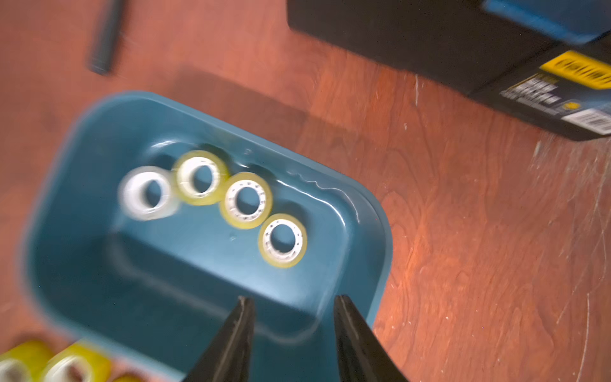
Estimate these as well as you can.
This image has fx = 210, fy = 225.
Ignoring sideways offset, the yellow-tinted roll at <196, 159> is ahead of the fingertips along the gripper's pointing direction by 13 centimetres.
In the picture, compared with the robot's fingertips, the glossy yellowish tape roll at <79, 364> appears lower.
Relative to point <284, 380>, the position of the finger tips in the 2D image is higher.
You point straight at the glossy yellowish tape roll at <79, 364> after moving 21 centimetres left and 14 centimetres down.
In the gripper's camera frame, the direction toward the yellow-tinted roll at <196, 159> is up.
